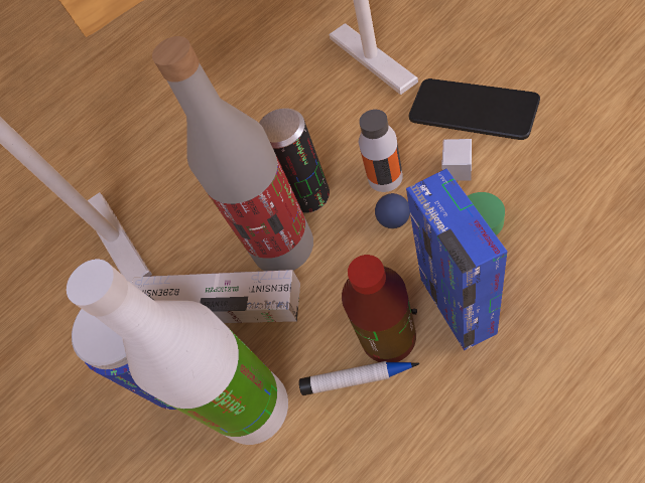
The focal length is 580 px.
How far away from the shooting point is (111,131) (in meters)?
0.84

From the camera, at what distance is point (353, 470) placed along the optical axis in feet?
1.77

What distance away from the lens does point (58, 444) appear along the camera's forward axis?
0.62 m

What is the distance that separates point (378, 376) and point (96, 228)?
38.4cm

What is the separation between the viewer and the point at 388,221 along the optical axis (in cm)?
63.4

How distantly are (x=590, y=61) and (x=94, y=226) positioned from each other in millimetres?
642

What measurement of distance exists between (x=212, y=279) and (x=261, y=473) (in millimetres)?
209

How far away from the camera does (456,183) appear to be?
18.22 inches

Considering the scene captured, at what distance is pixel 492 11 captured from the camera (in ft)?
2.61

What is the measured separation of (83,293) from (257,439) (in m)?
0.29

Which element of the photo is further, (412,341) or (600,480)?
(412,341)

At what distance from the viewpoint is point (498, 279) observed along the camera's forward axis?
461 millimetres

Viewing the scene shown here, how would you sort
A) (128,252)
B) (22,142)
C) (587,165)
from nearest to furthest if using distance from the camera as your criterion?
1. (22,142)
2. (587,165)
3. (128,252)

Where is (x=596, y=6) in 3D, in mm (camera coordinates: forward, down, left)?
(758, -310, -361)

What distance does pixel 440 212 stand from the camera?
45.3 cm

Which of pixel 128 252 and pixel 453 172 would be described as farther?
pixel 128 252

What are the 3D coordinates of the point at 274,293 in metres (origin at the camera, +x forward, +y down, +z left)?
(0.611, 0.055, 0.051)
